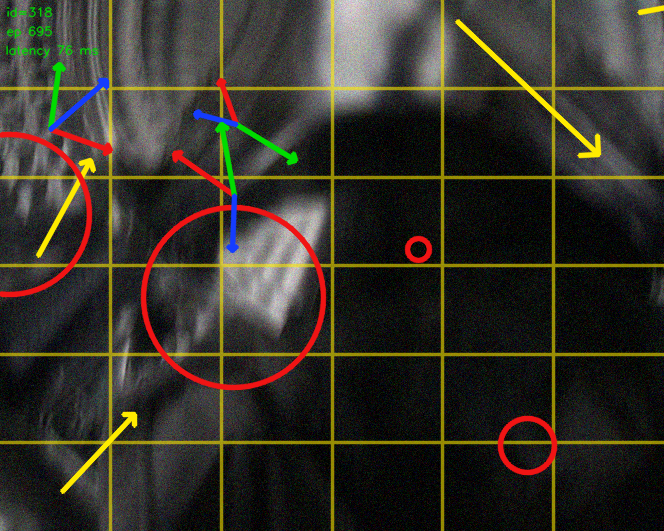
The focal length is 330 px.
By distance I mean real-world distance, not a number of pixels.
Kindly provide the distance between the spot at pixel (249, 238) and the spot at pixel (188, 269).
7.8 cm
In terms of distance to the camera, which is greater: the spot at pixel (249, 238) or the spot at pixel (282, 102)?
the spot at pixel (249, 238)
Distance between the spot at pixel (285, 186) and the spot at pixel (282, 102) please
5.5 cm
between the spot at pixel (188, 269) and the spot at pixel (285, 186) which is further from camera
the spot at pixel (188, 269)
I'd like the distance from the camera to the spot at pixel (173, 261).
27.7 cm
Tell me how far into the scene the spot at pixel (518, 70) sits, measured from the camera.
14.0 cm
